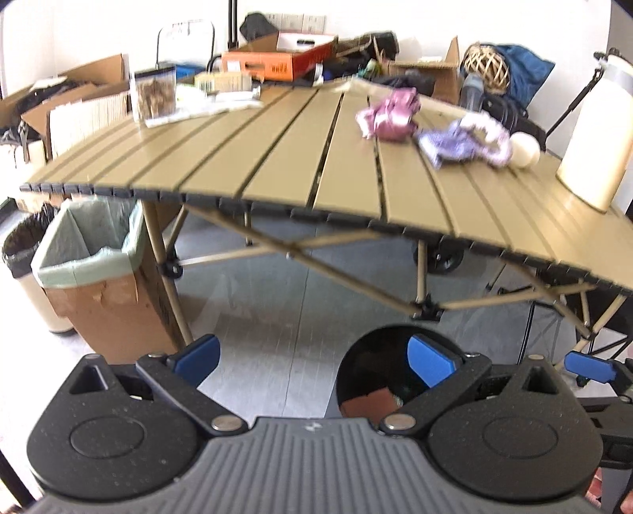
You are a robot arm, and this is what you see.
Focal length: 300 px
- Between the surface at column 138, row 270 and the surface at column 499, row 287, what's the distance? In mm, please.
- I'd say 1067 mm.
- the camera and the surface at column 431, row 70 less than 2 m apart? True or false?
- True.
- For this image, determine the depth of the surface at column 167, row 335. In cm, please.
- Roughly 55.8 cm from the viewpoint.
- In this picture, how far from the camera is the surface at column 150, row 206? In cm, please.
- 34.8 cm.
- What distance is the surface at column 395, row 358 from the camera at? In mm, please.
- Its depth is about 492 mm.
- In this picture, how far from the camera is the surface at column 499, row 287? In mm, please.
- Looks like 910 mm.
